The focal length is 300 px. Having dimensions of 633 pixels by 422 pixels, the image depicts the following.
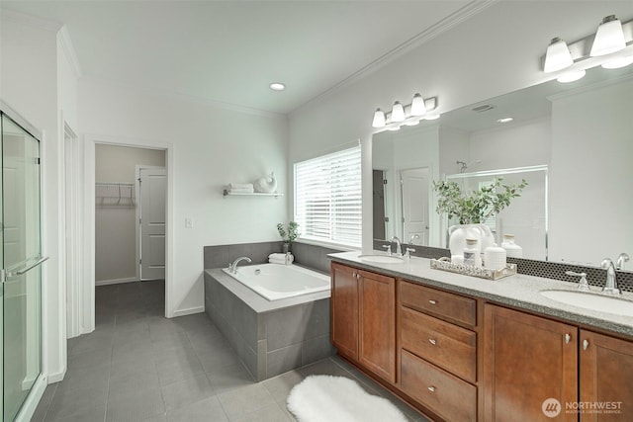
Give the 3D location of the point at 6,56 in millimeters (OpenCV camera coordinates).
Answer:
(-2155, -1073, 2086)

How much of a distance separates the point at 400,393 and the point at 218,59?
3066 millimetres

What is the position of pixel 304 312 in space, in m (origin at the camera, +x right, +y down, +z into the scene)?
(-0.10, 0.83, 2.43)

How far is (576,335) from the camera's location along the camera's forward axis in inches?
44.9

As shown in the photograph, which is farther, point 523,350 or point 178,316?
point 178,316

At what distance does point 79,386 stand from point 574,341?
9.70 feet

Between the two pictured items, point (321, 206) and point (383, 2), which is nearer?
point (383, 2)

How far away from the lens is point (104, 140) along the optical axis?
3193 mm

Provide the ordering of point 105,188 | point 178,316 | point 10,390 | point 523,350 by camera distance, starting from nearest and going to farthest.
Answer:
1. point 523,350
2. point 10,390
3. point 178,316
4. point 105,188

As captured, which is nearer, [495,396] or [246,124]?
[495,396]

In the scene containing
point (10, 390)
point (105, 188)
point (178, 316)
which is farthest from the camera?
point (105, 188)

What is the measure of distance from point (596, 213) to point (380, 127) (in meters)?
1.70

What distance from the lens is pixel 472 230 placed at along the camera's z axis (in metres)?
1.98

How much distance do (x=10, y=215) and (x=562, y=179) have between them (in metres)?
3.09

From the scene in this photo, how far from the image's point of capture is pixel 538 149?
1729 mm

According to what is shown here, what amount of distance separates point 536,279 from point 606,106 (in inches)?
37.1

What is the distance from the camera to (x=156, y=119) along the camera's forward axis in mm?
3459

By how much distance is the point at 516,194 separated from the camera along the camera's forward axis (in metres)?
1.83

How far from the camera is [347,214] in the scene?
3.33m

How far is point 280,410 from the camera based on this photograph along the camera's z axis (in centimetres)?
189

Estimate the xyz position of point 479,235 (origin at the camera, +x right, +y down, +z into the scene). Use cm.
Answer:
(106, 16, 195)

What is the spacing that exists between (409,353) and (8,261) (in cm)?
237

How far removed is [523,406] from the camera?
1294 mm
